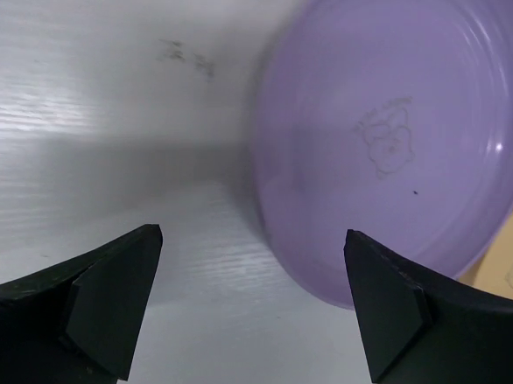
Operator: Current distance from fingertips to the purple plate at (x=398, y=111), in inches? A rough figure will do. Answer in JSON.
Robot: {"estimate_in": 5}
